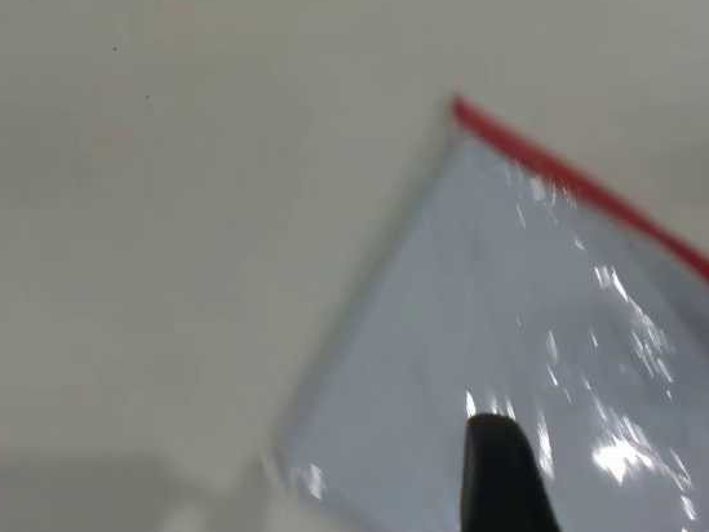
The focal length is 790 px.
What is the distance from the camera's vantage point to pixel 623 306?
0.473 meters

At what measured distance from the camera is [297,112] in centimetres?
45.7

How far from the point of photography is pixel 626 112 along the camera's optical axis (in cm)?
51.8

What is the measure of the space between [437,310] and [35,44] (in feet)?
0.851

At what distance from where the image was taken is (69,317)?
39.0 cm

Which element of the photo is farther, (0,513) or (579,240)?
(579,240)

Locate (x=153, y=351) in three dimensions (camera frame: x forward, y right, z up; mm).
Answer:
(396, -101, -43)

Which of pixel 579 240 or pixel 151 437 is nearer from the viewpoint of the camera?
pixel 151 437

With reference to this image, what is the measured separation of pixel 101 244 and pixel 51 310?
42 mm

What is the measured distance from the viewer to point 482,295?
45.5cm

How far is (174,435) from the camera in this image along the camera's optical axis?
1.270 feet

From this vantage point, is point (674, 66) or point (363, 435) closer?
point (363, 435)

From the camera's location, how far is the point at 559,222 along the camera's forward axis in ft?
1.579

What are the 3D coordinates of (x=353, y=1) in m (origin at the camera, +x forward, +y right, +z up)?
(0.491, -0.001, 0.161)

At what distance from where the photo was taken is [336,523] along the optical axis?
0.396 metres

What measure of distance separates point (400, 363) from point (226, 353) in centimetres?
9.5

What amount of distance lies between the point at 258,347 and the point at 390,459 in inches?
3.57

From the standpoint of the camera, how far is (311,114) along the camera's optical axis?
1.508ft

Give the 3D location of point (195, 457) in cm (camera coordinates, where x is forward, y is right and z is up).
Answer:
(38.7, -7.8, -9.5)

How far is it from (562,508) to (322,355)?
0.155 m

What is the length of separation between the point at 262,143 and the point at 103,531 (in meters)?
0.218
